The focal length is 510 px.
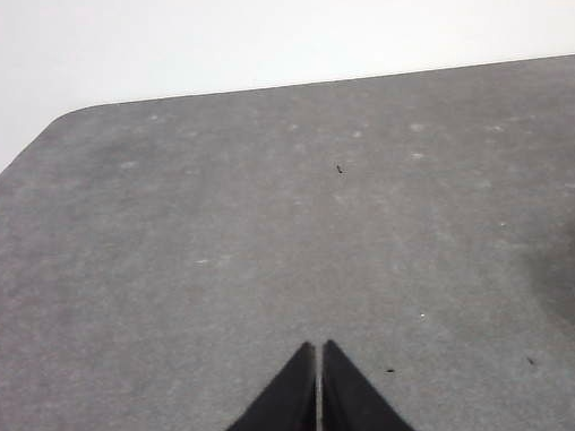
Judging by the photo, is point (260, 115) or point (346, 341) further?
point (260, 115)

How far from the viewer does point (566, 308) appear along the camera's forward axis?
0.29 metres

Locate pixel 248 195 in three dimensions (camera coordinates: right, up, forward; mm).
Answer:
(-34, 18, 451)

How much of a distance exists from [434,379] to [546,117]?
382 millimetres

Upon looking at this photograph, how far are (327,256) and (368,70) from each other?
419 millimetres

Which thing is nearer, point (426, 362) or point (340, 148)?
point (426, 362)

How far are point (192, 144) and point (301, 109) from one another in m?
0.14

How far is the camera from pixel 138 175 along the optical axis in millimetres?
508

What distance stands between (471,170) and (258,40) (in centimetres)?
36.0

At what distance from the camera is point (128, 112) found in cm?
68.3

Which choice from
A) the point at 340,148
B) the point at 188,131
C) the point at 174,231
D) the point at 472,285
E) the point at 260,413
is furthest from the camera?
the point at 188,131

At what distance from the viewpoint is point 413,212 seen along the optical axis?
0.40 meters

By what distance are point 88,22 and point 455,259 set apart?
1.823ft

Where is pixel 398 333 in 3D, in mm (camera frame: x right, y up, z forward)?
(63, -67, 287)

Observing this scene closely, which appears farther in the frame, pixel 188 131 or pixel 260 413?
pixel 188 131

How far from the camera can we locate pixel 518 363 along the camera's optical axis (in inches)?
10.16

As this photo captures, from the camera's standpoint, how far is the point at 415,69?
0.70 m

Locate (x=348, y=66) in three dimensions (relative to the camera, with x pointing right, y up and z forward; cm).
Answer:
(8.2, 20.1, 69.8)

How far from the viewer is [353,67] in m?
0.70

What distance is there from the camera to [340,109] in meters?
0.61

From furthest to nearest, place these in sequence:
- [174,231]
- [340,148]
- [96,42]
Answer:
1. [96,42]
2. [340,148]
3. [174,231]

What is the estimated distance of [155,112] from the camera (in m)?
0.67

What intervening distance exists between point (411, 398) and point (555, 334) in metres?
0.09
